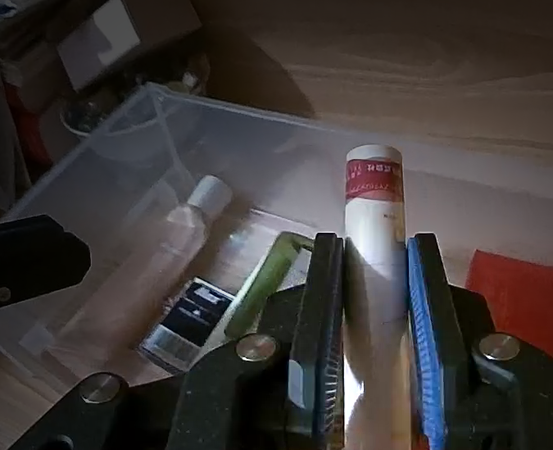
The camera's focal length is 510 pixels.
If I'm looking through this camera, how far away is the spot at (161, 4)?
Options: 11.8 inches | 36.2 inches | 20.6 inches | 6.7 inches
11.8 inches
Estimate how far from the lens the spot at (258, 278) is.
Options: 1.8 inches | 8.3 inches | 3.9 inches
8.3 inches
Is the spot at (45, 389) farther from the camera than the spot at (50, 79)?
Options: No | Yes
No
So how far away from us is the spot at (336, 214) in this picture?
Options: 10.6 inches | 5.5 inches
10.6 inches
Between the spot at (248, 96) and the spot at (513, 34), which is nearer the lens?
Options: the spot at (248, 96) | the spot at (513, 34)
the spot at (513, 34)
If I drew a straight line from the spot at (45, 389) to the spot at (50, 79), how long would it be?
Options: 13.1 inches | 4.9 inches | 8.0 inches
8.0 inches
